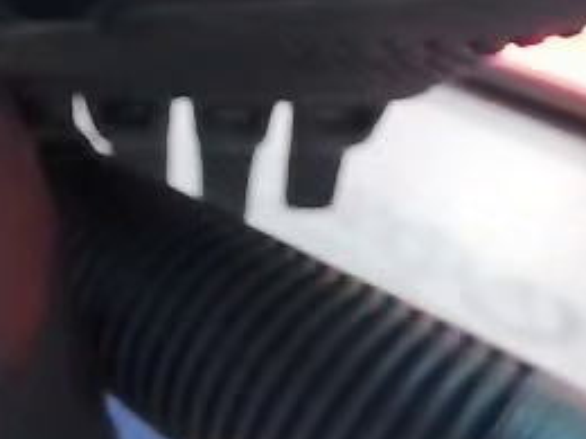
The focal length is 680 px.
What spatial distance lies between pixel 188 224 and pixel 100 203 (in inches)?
0.45

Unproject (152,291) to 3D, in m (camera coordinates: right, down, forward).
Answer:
(-0.015, 0.008, 0.070)

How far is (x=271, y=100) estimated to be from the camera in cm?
7.2

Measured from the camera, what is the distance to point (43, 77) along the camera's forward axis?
0.06 m

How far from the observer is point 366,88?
7.3 cm

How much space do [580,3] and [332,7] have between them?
0.02 m

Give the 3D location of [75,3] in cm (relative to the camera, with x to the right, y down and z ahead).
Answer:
(-1.8, -1.8, 5.6)

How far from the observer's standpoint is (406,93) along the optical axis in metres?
0.08

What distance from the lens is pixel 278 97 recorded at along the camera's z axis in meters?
0.07

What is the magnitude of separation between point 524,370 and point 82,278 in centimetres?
4.6

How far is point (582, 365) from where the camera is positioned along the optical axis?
64.1 centimetres

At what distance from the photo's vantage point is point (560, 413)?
0.06m

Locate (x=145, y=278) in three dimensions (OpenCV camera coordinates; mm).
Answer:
(-16, 6, 71)

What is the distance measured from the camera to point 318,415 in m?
0.06

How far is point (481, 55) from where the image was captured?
0.07 meters

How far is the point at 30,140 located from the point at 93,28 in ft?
0.05
